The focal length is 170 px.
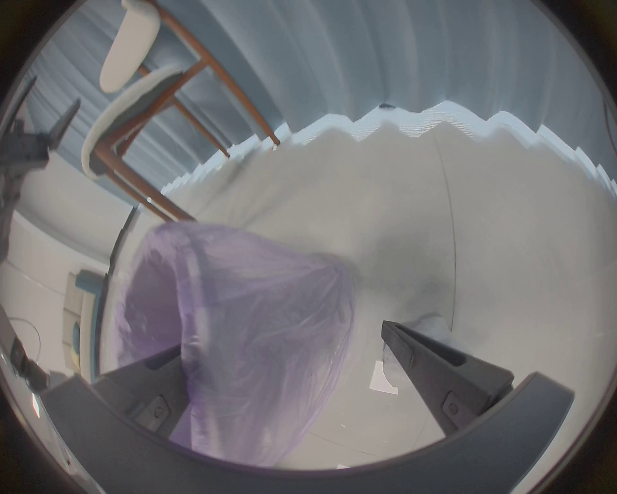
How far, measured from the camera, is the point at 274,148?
0.558 meters

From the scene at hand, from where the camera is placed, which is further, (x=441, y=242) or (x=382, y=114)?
(x=382, y=114)

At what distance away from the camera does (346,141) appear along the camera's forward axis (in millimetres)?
409

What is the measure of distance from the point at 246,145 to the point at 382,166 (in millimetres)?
640

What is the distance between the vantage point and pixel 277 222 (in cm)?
39.8

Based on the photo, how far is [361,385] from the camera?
0.205m

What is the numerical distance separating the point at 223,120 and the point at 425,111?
732mm

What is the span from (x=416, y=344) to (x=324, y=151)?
0.486m

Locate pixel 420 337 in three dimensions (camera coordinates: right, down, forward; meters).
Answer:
(0.054, 0.043, 0.064)

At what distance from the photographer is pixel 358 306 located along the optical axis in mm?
257

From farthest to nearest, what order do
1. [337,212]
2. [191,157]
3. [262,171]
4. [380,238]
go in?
[191,157] → [262,171] → [337,212] → [380,238]

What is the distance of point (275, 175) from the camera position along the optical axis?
1.575 feet

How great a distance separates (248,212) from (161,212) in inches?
17.30

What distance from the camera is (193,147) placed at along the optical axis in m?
0.672

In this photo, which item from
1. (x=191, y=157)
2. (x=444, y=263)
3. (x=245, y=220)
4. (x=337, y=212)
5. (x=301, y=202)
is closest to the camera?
(x=444, y=263)

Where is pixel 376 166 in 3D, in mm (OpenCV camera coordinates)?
(155, -181, 337)

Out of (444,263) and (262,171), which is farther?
(262,171)

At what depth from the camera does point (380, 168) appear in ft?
1.086

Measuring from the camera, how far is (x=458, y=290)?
19.6 centimetres

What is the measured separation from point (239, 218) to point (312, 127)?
40.1 cm

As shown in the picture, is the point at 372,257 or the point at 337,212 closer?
the point at 372,257

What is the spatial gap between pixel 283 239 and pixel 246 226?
0.140m

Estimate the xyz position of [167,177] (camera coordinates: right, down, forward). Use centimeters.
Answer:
(-103.7, -51.5, 94.3)
